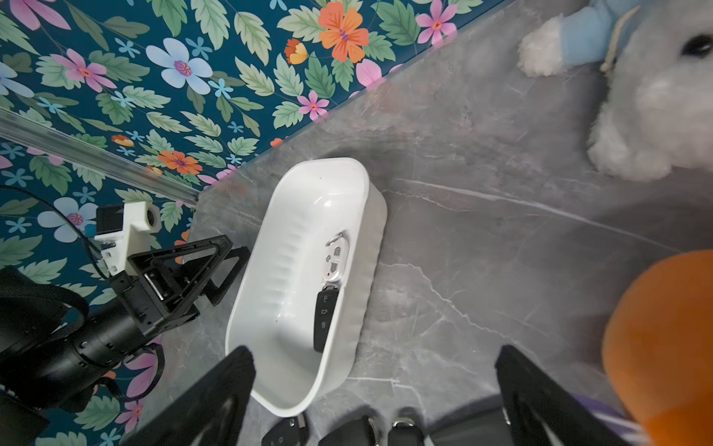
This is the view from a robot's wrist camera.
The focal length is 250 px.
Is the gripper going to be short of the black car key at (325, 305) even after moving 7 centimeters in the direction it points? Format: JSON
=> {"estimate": true}
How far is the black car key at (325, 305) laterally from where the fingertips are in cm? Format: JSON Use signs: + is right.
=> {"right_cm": -4.6}
